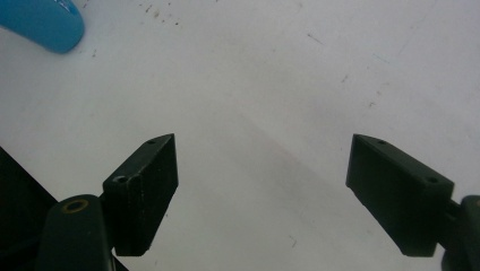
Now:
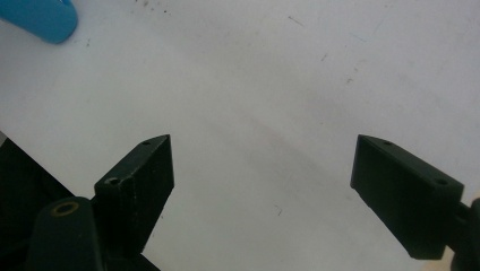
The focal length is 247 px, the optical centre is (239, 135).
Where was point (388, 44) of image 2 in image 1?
[414, 67]
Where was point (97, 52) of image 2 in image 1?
[103, 63]
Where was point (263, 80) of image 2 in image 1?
[279, 100]
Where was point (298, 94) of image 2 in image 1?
[316, 116]
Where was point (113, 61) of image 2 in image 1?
[120, 74]
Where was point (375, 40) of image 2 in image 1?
[399, 62]
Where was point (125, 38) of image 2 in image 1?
[133, 50]
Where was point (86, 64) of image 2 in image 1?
[91, 76]
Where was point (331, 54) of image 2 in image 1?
[352, 76]
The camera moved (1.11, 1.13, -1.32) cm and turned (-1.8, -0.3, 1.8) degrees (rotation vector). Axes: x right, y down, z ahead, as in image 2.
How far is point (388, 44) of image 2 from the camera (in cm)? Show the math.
In image 1: (414, 67)
Lens distortion: small
Without the rotation = (414, 67) rotated by (1.8, 0.3, -1.8) degrees = (415, 53)
Shift in x = 415 − 388 = 27 px
Pixels from centre = 415 − 239 = 176 px
Depth = (focal length × move right − pixels from centre × move ahead) ÷ shift = (247 × 1.11 − 176 × (-1.32)) ÷ 27 = (274.17 − (-232.32)) ÷ 27 = 506.49 ÷ 27 = 18.8 cm
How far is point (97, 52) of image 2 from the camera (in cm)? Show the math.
In image 1: (103, 63)
Lens distortion: small
Without the rotation = (103, 63) rotated by (1.8, 0.3, -1.8) degrees = (101, 59)
Shift in y = 59 − 52 = 7 px, too small to triangulate
Estimated depth ≈ 23.2 cm
